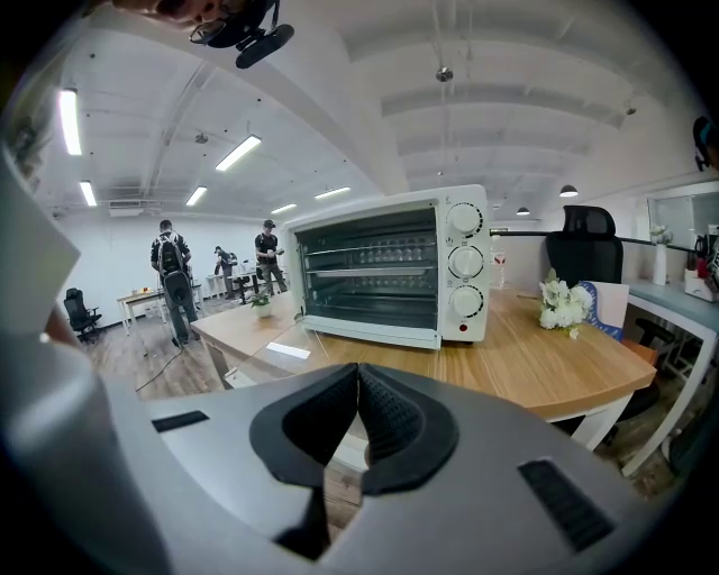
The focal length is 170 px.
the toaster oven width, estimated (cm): 26
